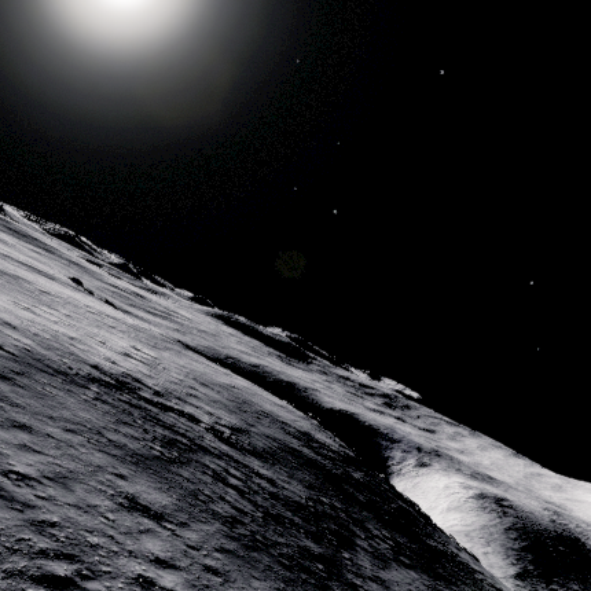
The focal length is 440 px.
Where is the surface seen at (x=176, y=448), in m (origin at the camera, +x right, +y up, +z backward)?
(-4.09, -5.44, -15.26)

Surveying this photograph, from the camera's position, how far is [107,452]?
482 inches

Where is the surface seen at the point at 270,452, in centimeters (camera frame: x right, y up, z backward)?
(-122, -796, -2136)

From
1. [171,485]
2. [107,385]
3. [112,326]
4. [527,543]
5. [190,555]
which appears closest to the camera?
[190,555]

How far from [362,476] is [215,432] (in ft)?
44.1

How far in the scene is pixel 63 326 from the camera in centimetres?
2384

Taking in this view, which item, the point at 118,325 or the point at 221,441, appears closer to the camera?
the point at 221,441

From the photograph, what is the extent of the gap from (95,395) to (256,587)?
363 inches

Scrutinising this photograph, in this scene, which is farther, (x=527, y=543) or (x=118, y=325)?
(x=527, y=543)

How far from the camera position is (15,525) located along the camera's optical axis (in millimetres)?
7712

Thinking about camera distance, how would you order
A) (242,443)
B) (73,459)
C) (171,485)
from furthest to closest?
(242,443), (171,485), (73,459)

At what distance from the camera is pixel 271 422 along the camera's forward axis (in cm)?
2724

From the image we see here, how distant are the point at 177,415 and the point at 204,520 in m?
7.75

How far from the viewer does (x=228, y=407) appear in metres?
25.1

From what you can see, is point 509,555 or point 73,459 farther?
point 509,555

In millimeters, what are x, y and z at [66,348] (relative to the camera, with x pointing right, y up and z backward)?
(-9704, -2453, -19740)

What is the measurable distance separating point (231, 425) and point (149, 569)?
13.6m

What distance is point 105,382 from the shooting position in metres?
17.9

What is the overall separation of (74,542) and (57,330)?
15.9 metres

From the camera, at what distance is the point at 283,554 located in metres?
12.5

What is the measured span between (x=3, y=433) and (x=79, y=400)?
437cm

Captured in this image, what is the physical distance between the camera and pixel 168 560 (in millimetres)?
9125

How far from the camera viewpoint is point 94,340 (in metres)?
24.1
